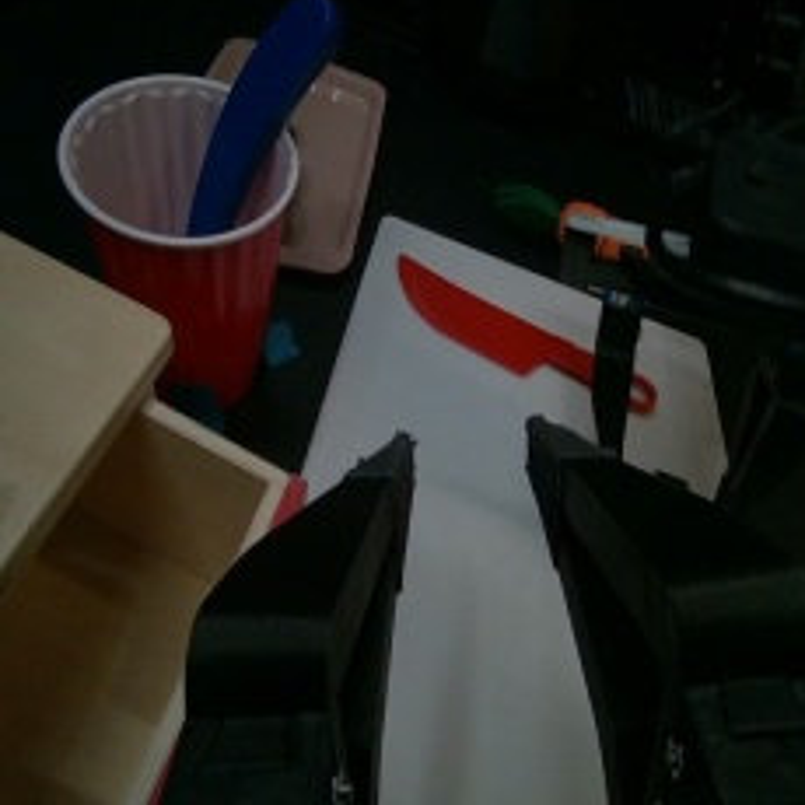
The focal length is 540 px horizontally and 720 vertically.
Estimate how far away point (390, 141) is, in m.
0.49
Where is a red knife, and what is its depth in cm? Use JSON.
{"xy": [488, 320], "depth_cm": 39.2}
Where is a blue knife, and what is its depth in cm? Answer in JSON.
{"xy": [271, 117], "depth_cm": 25.6}
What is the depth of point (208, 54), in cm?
48.7
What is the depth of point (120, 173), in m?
0.26
